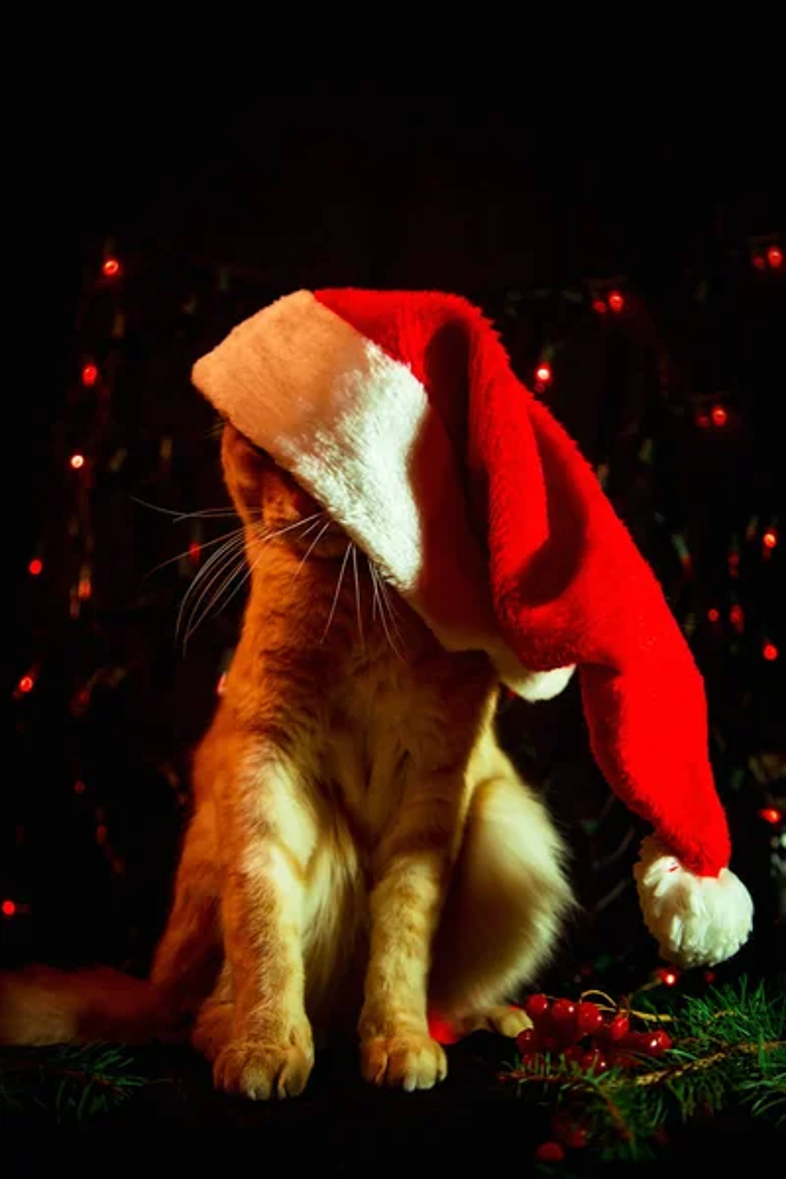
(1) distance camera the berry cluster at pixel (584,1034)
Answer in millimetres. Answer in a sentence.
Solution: The estimated depth of the berry cluster at pixel (584,1034) from the camera is 859 millimetres.
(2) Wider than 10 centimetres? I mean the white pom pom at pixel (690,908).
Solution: nope
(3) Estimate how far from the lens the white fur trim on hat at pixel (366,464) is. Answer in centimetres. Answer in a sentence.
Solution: From where the picture was taken, the white fur trim on hat at pixel (366,464) is about 85.5 centimetres away.
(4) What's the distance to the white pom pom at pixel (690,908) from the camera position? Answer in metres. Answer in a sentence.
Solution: In this image, the depth of the white pom pom at pixel (690,908) is roughly 0.820 metres.
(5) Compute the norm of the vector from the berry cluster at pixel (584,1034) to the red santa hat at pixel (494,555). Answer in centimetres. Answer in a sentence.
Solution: Measured point to point, the berry cluster at pixel (584,1034) and the red santa hat at pixel (494,555) are 23.0 centimetres apart.
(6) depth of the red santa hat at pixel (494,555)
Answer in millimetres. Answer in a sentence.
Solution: Looking through the camera, the red santa hat at pixel (494,555) is about 837 millimetres away.
